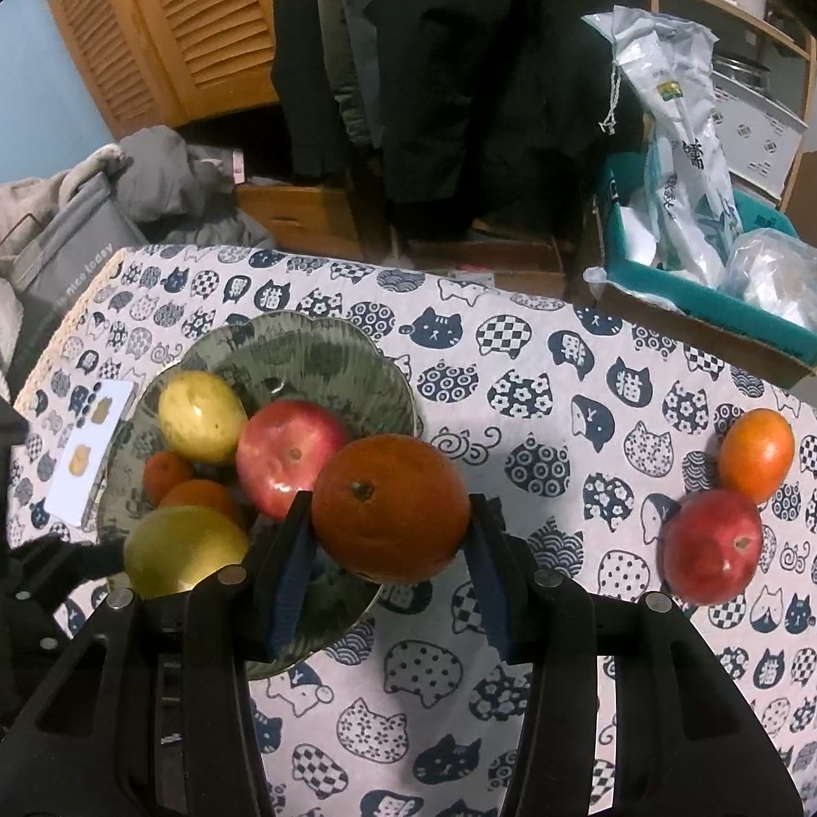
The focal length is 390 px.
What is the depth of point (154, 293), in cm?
38.8
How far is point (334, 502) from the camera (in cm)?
9.8
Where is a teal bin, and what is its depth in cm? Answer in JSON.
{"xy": [707, 305], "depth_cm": 30.0}
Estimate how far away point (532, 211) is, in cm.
58.3
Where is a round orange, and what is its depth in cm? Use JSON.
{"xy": [166, 469], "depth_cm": 24.2}
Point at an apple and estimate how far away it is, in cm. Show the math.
Pixel: (288, 440)
Edges: (249, 498), (317, 404)
Size in the image = √((317 - 249)² + (498 - 404)²) = 116 px
Physical size ≈ 6.6 cm
Depth = focal length × physical size / size in the image = 390 × 6.6 / 116 = 22.2 cm
